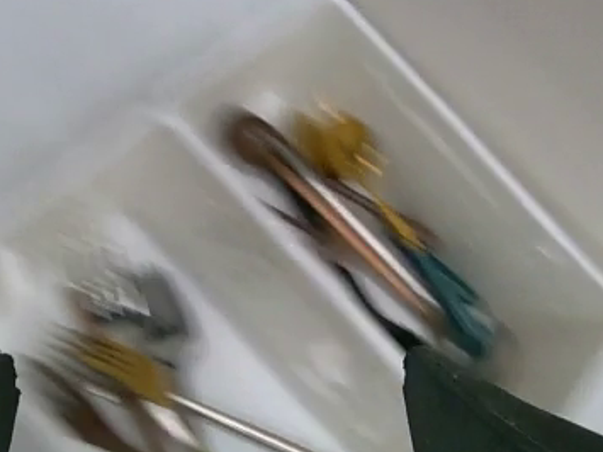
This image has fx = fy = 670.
| shallower of point x=48, y=51 and point x=194, y=152 | point x=194, y=152 |
| point x=508, y=320 or point x=92, y=191 farther away | point x=508, y=320 |
| range offset point x=498, y=129 behind point x=330, y=274 | 9.8 centimeters |
| direct distance point x=508, y=320–point x=92, y=191 | 27.9 centimeters |
| point x=36, y=374 distance from lens | 33.3 centimeters |
| point x=498, y=129 to point x=194, y=152 dist | 28.4 centimeters |
